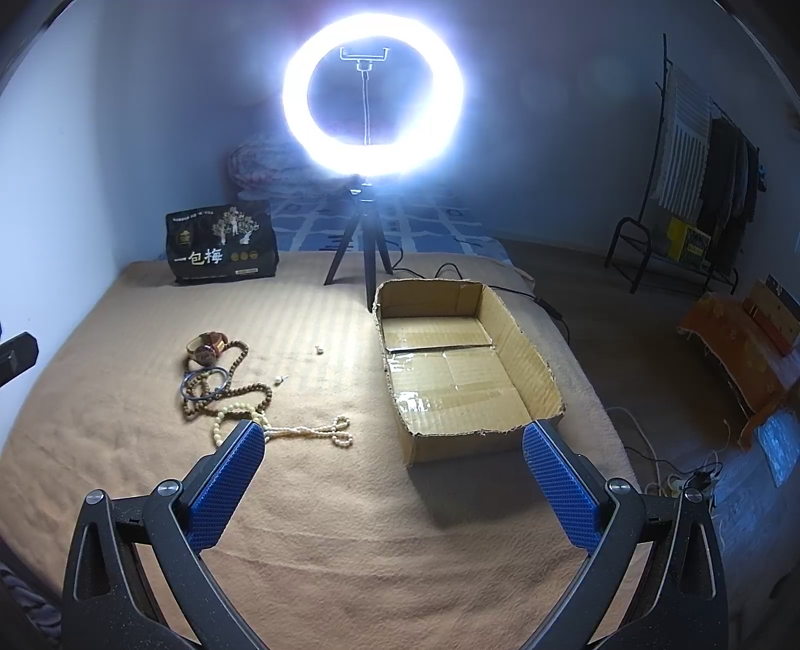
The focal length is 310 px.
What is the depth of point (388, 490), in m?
0.262
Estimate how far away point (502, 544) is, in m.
0.217
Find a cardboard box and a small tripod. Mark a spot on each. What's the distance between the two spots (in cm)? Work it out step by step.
Cardboard box: at (468, 380), depth ≈ 37.1 cm
Small tripod: at (365, 215), depth ≈ 45.8 cm
Gap in the image plane ≈ 27.8 cm
Depth gap = 45.8 − 37.1 = 8.7 cm
Distance = √(gap in the image plane² + depth gap²) = √(27.8² + 8.7²) = 29.1 cm
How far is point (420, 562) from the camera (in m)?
0.207
